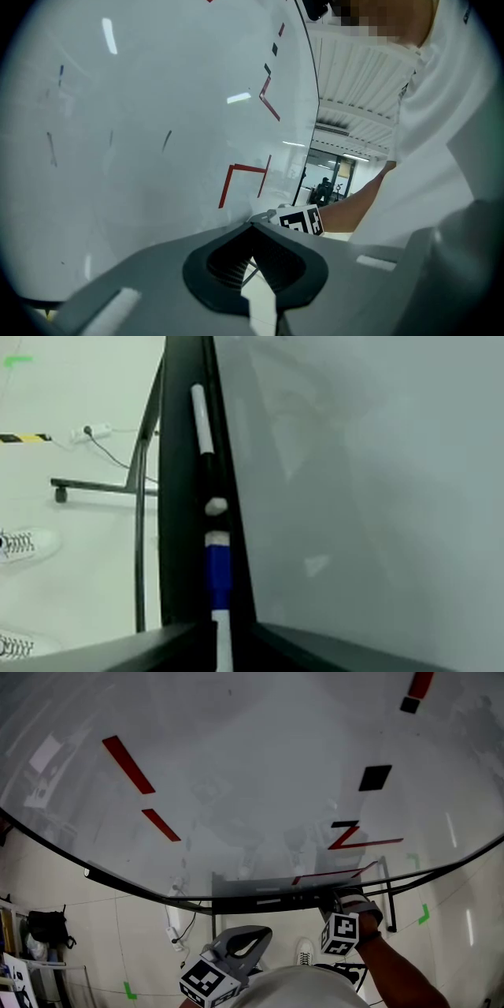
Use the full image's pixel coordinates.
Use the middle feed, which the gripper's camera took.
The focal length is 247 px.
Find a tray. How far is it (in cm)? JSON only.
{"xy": [182, 556], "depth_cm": 13.5}
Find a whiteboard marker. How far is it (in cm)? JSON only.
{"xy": [225, 665], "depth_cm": 10.7}
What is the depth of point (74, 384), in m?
1.00
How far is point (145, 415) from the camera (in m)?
0.55
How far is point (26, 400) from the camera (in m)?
0.85
